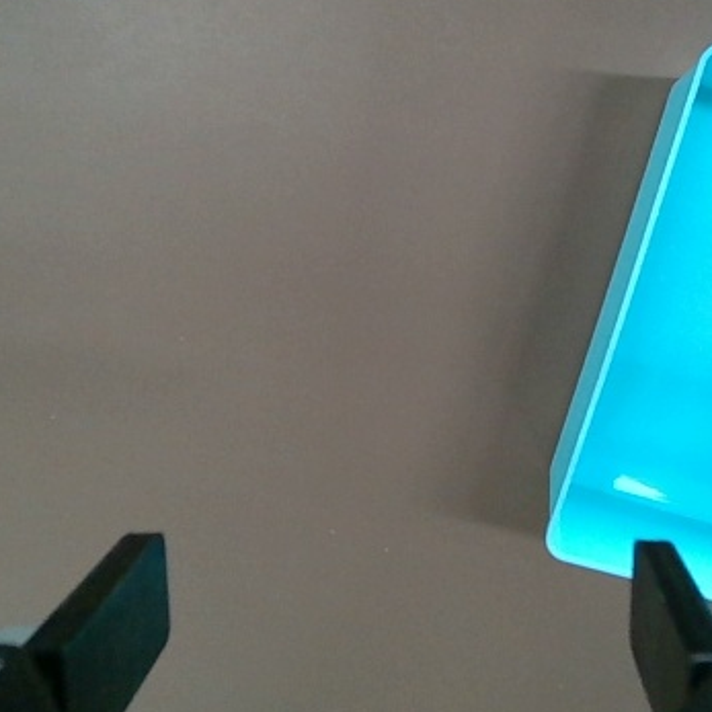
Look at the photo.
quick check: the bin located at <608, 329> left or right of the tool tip Should be right.
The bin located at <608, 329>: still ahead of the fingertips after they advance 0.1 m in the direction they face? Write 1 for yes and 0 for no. 1
